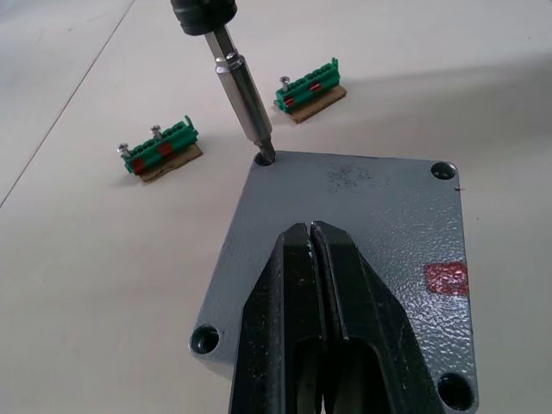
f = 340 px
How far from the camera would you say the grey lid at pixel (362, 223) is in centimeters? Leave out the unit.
10.5

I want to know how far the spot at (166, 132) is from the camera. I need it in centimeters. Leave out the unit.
21.6

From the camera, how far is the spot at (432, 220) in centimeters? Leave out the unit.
10.3

